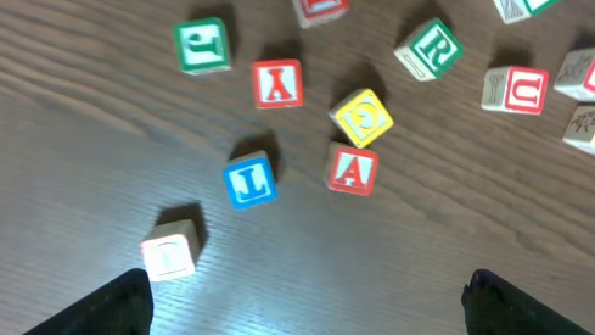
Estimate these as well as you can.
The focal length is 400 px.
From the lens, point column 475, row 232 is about 32 centimeters away.
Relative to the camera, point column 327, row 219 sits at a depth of 31 centimeters.
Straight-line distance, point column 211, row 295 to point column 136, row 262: 6 centimeters.
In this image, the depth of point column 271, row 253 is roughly 31 centimeters.
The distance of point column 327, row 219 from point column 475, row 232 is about 12 centimeters.
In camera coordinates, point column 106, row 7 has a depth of 27 centimeters.
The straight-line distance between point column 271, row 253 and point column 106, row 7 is 21 centimeters.
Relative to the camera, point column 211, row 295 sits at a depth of 31 centimeters.
